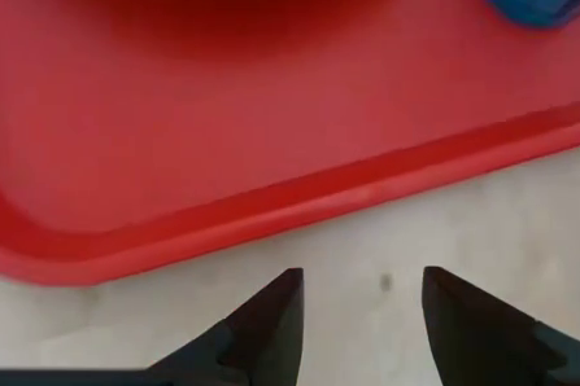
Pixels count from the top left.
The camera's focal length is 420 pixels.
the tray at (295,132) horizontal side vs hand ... left
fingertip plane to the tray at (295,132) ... 3.5 in
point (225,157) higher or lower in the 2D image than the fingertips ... higher
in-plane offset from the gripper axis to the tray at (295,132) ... 0.9 in left; 0.9 in up
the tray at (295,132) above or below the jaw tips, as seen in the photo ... above
